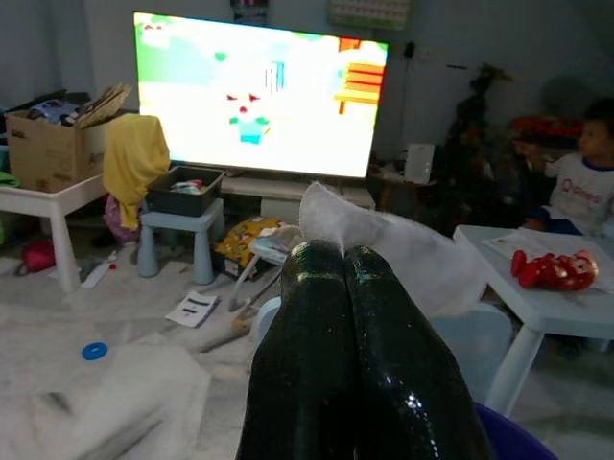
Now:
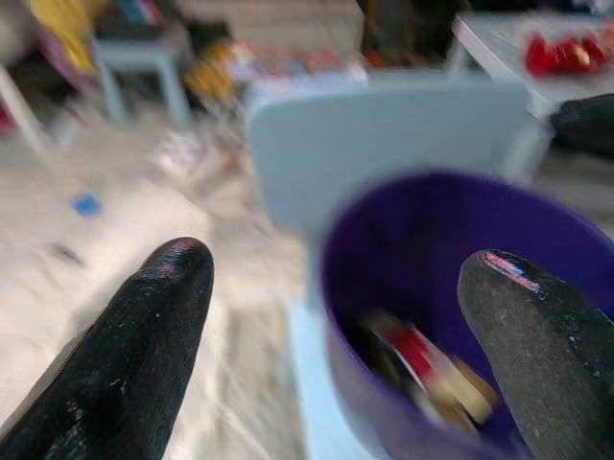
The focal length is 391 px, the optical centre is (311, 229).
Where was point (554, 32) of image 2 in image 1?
[539, 248]
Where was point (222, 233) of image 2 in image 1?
[220, 398]
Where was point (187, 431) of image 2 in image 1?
out of view
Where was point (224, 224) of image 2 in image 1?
[222, 390]
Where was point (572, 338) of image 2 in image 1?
on the gripper
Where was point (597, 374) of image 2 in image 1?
on the gripper
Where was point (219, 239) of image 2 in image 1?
[216, 404]
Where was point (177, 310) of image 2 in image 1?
on the gripper
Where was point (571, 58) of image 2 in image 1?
[552, 277]
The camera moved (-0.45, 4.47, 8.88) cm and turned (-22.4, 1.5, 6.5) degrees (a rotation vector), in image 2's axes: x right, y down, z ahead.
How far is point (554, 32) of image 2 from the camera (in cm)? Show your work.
In image 1: (539, 248)
Lens distortion: small
Without the rotation = (539, 248) rotated by (22.4, -1.5, -6.5) degrees = (533, 63)
Shift in y = 63 - 32 = 31 px
Pixels from centre = 63 - 229 = -166 px
Depth = (focal length × move down - pixels from centre × move ahead) / shift = (391 × 4.47 - (-166) × 8.88) / 31 = (1747.77 - (-1474.08)) / 31 = 3221.85 / 31 = 103.9 cm
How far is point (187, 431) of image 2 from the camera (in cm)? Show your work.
In image 1: out of view, so can't triangulate
Depth ≈ 77.3 cm
